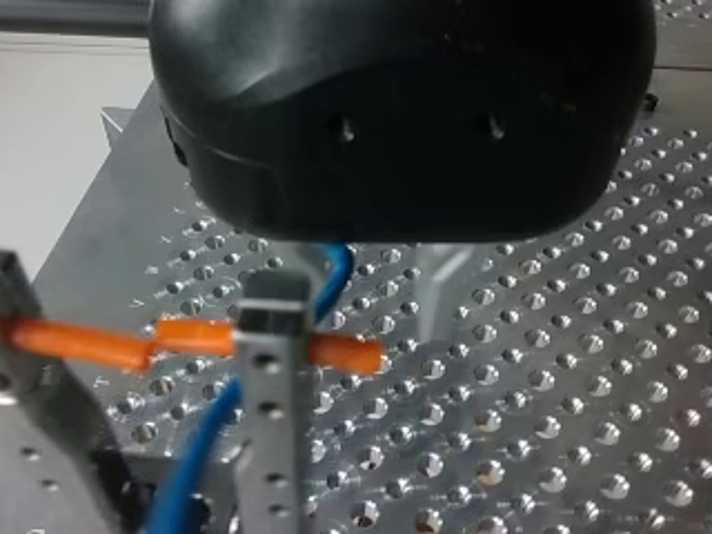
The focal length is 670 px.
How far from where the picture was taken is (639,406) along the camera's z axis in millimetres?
249

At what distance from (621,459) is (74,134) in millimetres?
1612

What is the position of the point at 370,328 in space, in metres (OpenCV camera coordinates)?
(0.006, 0.025, 0.272)

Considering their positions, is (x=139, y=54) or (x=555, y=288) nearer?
(x=555, y=288)

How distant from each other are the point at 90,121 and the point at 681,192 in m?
1.56

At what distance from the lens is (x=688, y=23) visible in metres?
0.46

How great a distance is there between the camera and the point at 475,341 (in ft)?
0.88

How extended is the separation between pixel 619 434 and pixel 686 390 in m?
0.04

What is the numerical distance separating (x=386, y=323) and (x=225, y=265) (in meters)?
0.08

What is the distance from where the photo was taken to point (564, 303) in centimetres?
28.4

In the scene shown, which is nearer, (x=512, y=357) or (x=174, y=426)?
(x=174, y=426)

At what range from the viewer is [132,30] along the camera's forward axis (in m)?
0.54

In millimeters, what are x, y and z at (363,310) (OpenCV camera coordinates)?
(3, 18, 279)

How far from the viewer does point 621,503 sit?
8.74 inches

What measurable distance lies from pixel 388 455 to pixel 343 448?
16mm

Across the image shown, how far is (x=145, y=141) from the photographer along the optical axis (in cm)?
36.3

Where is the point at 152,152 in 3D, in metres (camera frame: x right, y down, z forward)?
(-0.108, -0.061, 0.357)

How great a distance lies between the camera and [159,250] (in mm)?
304

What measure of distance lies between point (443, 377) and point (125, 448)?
0.387 ft

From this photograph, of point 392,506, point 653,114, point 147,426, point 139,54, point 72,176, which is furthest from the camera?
point 139,54

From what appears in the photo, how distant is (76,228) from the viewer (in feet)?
1.03

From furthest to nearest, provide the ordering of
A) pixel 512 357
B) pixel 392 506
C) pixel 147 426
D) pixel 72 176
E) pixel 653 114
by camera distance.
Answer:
1. pixel 72 176
2. pixel 653 114
3. pixel 512 357
4. pixel 147 426
5. pixel 392 506
